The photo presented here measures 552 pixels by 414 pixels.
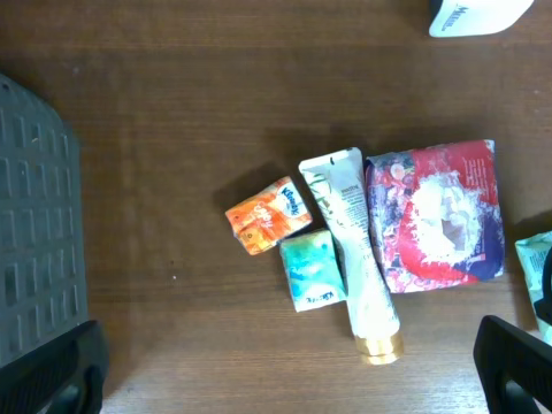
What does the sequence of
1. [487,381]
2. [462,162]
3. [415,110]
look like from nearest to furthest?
[487,381] < [462,162] < [415,110]

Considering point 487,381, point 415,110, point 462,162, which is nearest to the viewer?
point 487,381

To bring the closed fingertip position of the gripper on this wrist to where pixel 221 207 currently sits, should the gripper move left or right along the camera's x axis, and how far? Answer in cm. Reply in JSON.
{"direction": "left", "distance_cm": 6.1}

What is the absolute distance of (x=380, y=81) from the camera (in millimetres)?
394

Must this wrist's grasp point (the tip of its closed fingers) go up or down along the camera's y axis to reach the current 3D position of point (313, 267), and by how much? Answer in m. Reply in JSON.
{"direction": "down", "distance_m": 0.026}

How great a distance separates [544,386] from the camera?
0.221 ft

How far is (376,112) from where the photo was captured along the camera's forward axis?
0.395 metres

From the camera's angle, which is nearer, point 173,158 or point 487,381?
point 487,381

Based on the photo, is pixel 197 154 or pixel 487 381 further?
pixel 197 154

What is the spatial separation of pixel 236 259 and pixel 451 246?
8.44 inches

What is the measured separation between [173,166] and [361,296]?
23.4 cm

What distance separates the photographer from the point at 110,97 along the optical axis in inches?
15.71

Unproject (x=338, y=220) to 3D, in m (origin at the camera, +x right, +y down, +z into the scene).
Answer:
(0.059, 0.012, 0.347)

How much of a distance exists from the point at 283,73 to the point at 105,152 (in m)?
0.205

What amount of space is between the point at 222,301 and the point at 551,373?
0.359 meters

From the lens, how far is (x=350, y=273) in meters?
0.357

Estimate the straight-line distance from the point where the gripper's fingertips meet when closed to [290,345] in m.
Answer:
0.327

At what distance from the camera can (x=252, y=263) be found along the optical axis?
40.0cm

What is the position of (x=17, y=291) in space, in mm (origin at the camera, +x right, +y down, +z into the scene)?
(-187, 61, 278)

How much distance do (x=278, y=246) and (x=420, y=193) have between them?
0.501 ft

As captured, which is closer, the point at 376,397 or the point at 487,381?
the point at 487,381

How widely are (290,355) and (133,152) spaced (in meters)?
0.273

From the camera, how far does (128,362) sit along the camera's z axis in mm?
404

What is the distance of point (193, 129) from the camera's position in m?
0.398

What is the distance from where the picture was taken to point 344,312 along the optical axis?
1.311 feet

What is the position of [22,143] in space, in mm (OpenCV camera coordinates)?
(-196, -50, 297)

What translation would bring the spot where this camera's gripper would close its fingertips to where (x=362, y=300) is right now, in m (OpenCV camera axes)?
(0.080, 0.056, 0.259)
